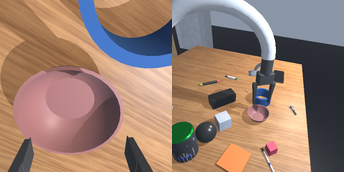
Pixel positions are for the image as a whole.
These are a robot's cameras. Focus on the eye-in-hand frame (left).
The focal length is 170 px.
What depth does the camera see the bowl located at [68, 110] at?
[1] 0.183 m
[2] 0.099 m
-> 1
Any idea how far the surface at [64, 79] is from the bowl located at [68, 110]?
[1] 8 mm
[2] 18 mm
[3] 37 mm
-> 3
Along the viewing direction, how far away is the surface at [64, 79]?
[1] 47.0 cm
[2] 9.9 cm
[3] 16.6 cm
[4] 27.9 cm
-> 3
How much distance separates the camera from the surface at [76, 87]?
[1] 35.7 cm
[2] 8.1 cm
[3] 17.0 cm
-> 3
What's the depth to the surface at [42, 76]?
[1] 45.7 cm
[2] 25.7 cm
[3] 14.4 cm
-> 3
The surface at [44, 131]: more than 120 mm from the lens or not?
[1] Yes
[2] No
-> 1
